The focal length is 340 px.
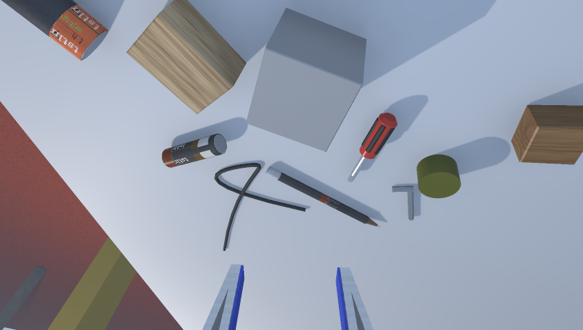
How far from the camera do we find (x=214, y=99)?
0.849 ft

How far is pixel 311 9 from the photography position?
0.23 meters

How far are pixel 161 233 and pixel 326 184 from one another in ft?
0.95

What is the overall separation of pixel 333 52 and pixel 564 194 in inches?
10.25

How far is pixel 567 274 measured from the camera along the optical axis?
0.39 meters

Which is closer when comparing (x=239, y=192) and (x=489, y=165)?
(x=489, y=165)

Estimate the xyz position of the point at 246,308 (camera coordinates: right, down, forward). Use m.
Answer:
(-0.089, 0.284, 0.666)

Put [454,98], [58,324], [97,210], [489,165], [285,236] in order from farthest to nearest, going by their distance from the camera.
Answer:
[58,324]
[97,210]
[285,236]
[489,165]
[454,98]

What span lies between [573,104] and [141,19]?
33.2 centimetres

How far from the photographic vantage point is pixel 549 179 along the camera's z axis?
29.8 cm

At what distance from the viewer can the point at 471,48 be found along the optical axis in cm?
23.2

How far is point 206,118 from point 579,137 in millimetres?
298

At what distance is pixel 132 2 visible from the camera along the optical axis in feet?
0.84

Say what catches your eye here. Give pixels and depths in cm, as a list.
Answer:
- screwdriver (375, 140): 28.3 cm
- cylinder (438, 176): 29.1 cm
- battery (194, 150): 33.3 cm
- cube (307, 80): 20.4 cm
- pencil (319, 196): 36.4 cm
- block (188, 56): 23.6 cm

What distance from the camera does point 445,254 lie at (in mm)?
408

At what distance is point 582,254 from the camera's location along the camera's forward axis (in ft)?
1.19

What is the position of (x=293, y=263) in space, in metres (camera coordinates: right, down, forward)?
(0.004, 0.146, 0.498)

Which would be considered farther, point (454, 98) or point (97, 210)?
point (97, 210)
